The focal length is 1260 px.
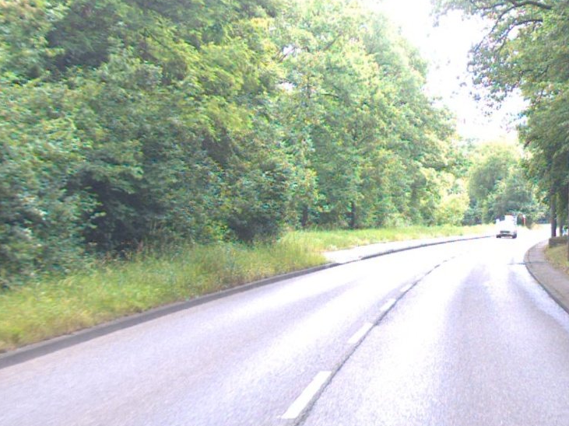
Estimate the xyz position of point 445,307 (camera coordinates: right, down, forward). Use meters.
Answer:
(2.98, 1.67, 23.13)

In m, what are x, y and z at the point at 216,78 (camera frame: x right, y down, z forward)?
(-1.59, -3.04, 30.18)

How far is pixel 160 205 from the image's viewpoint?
84.2 ft

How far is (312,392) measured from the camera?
11468 mm

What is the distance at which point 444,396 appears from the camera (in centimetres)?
1126

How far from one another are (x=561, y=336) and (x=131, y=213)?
9.62 meters

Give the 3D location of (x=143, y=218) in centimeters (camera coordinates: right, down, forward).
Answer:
(-266, 9, 2469)

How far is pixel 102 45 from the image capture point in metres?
27.1

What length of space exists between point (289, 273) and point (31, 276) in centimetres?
1489

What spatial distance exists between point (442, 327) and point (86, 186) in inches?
279

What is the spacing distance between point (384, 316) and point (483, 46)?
30873mm

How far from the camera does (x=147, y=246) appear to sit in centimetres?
2610

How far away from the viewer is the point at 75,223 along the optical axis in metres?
21.3

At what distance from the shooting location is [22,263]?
60.4ft

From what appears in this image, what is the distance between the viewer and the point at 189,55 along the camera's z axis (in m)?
30.0

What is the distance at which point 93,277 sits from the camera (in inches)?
847

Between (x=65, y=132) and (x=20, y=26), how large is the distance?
2.83 m
